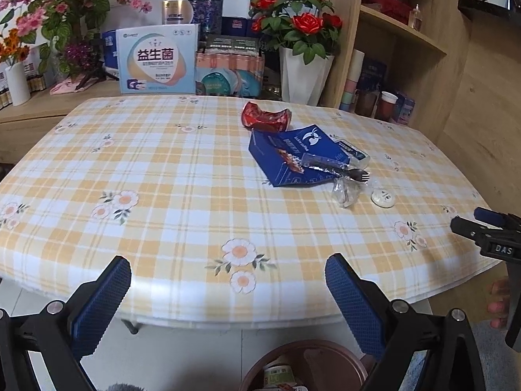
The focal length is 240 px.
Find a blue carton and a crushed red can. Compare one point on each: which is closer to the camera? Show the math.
Blue carton: pixel (277, 153), depth ≈ 35.4 cm
Crushed red can: pixel (255, 118), depth ≈ 46.6 cm
Compare the depths: 35.4 < 46.6
Closer to the camera: blue carton
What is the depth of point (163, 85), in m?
0.736
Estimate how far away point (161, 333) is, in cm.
59.3
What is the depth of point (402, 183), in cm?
40.5
